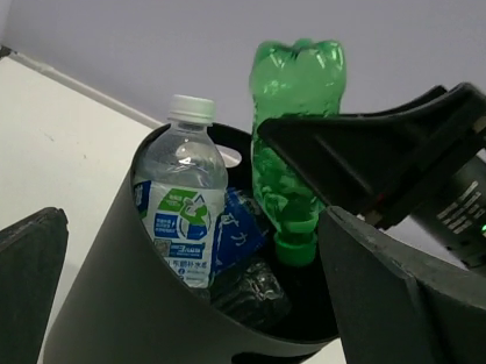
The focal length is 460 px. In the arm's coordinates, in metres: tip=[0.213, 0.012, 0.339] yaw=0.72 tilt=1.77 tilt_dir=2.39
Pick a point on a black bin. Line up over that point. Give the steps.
Black bin: at (145, 362)
Going straight down, the gripper lands: below the picture
Error right in the picture: about 0.050 m
Error up in the picture: about 0.045 m
Picture right, in the arm's axes = (cos(yaw), sin(yaw)) = (cos(0.72), sin(0.72)) = (0.752, 0.659)
Picture up, in the arm's axes = (-sin(yaw), cos(yaw)) = (-0.659, 0.752)
Move = error right * picture right + error up * picture up = 0.050 * (0.752, 0.659) + 0.045 * (-0.659, 0.752) = (0.008, 0.067) m
Target = tip + move = (0.213, 0.012) + (0.008, 0.067) = (0.221, 0.079) m
Distance to move = sqrt(0.008^2 + 0.067^2) = 0.067 m
Lined up before moving (within 0.02 m)? 0.067 >= 0.02, so no
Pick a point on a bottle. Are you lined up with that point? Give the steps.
Bottle: at (298, 78)
Going straight down, the gripper lands: below the picture
Error right in the picture: about 0.064 m
Error up in the picture: about 0.141 m
Picture right, in the arm's axes = (cos(yaw), sin(yaw)) = (cos(0.72), sin(0.72)) = (0.752, 0.659)
Picture up, in the arm's axes = (-sin(yaw), cos(yaw)) = (-0.659, 0.752)
Move = error right * picture right + error up * picture up = 0.064 * (0.752, 0.659) + 0.141 * (-0.659, 0.752) = (-0.045, 0.148) m
Target = tip + move = (0.213, 0.012) + (-0.045, 0.148) = (0.168, 0.160) m
Distance to move = sqrt((-0.045)^2 + 0.148^2) = 0.155 m
Lined up (within 0.02 m)? 0.155 >= 0.02, so no
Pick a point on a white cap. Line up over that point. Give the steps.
White cap: at (190, 109)
Going straight down, the gripper lands: below the picture
Error right in the picture: about 0.018 m
Error up in the picture: about 0.153 m
Picture right, in the arm's axes = (cos(yaw), sin(yaw)) = (cos(0.72), sin(0.72)) = (0.752, 0.659)
Picture up, in the arm's axes = (-sin(yaw), cos(yaw)) = (-0.659, 0.752)
Move = error right * picture right + error up * picture up = 0.018 * (0.752, 0.659) + 0.153 * (-0.659, 0.752) = (-0.087, 0.127) m
Target = tip + move = (0.213, 0.012) + (-0.087, 0.127) = (0.126, 0.139) m
Distance to move = sqrt((-0.087)^2 + 0.127^2) = 0.154 m
Lined up before moving (within 0.02 m)? 0.154 >= 0.02, so no
